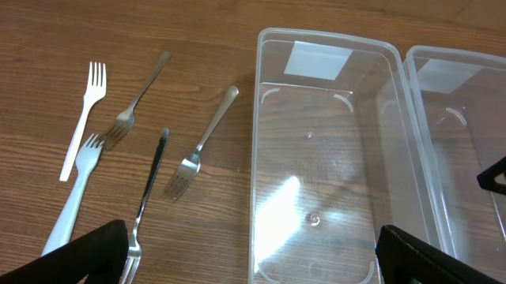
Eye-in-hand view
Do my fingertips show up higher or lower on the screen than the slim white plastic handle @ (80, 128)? lower
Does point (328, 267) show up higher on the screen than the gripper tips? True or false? false
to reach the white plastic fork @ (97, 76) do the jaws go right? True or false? false
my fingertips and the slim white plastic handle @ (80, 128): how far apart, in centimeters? roughly 34.1 cm
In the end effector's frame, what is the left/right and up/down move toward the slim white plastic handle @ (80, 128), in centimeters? left by 23.2 cm, then down by 6.1 cm
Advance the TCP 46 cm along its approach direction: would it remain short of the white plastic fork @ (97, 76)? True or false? false
